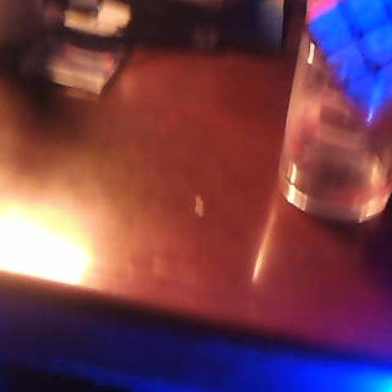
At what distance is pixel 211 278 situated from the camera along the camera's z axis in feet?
0.938

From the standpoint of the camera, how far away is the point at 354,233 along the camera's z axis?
1.064 ft

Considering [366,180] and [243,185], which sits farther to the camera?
[243,185]

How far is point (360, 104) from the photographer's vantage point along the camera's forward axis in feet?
0.954

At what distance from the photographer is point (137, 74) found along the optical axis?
0.458m

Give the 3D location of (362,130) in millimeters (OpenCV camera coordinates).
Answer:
(90, -36, 298)

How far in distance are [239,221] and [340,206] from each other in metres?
0.062

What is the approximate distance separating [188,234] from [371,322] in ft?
0.355

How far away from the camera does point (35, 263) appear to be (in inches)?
11.21

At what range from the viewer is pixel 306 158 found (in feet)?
1.062

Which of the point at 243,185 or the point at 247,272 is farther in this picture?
the point at 243,185

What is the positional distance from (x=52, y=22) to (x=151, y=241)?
270mm

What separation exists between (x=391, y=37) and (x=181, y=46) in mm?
267

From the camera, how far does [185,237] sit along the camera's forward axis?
0.309m

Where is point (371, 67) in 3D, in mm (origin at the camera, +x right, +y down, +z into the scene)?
(89, -66, 283)

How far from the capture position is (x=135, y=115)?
40.8 cm

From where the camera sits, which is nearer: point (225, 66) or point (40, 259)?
point (40, 259)
